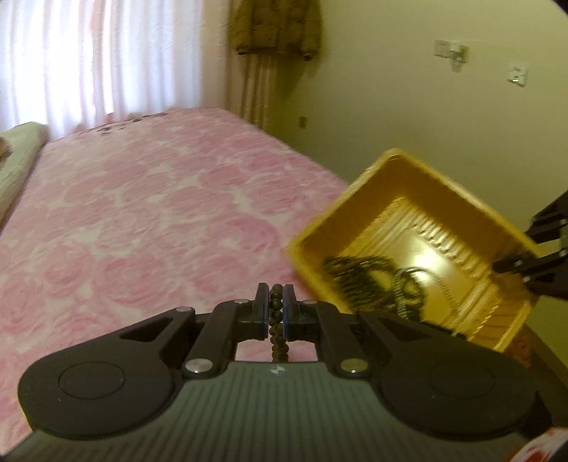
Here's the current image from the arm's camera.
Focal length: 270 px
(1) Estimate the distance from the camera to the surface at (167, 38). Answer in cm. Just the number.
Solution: 126.6
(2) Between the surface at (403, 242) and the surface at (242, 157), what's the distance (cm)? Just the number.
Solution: 47.5
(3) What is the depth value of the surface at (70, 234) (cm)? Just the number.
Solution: 37.5
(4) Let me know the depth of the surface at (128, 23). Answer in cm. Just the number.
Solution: 105.9
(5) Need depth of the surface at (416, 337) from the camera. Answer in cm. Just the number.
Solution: 7.1
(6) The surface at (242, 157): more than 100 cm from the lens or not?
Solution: nope
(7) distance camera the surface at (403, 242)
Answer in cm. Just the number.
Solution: 32.1
